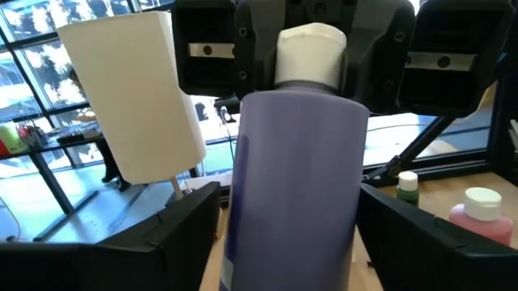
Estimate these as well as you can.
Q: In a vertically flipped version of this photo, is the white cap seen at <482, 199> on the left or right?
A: Right
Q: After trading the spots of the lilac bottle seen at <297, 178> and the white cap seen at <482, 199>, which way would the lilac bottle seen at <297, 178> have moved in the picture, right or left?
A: Right
